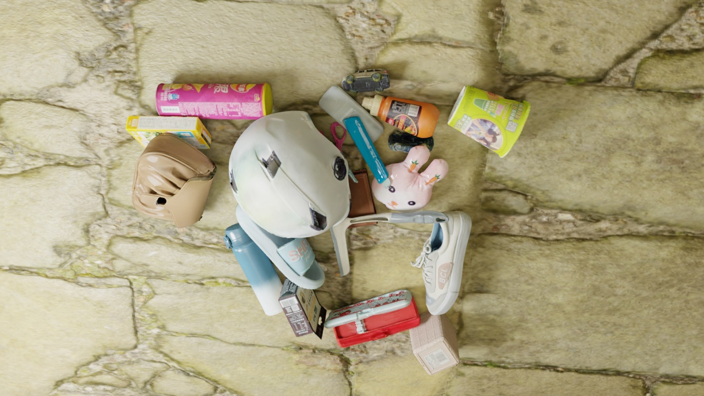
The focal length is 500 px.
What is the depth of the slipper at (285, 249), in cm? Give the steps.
Opposite edges: (237, 204), (316, 288)
Actual span across the line of sight ≈ 24.2 cm
Span in pixels = √((316 − 237)² + (288 − 204)²) = 115 px
Distance = focal length × actual span ÷ span in pixels = 500 × 24.2 ÷ 115 = 105.2 cm
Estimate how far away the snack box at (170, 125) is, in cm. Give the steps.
Opposite edges: (126, 130), (208, 131)
Actual span across the line of sight ≈ 16.2 cm
Span in pixels = √((208 − 126)² + (131 − 130)²) = 82 px
Distance = focal length × actual span ÷ span in pixels = 500 × 16.2 ÷ 82 = 98.8 cm
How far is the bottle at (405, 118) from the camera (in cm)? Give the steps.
Opposite edges: (361, 104), (436, 123)
Actual span across the line of sight ≈ 15.0 cm
Span in pixels = √((436 − 361)² + (123 − 104)²) = 77 px
Distance = focal length × actual span ÷ span in pixels = 500 × 15.0 ÷ 77 = 97.4 cm
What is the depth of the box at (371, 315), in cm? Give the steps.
Opposite edges: (324, 327), (414, 299)
Actual span across the line of sight ≈ 20.8 cm
Span in pixels = √((414 − 324)² + (327 − 299)²) = 94 px
Distance = focal length × actual span ÷ span in pixels = 500 × 20.8 ÷ 94 = 110.6 cm
